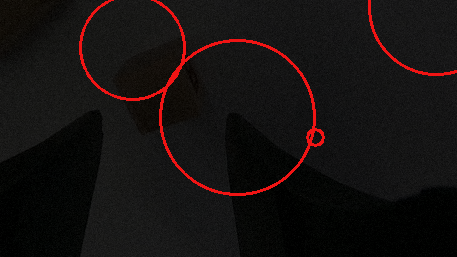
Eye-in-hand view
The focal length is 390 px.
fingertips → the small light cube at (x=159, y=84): 0.023m.
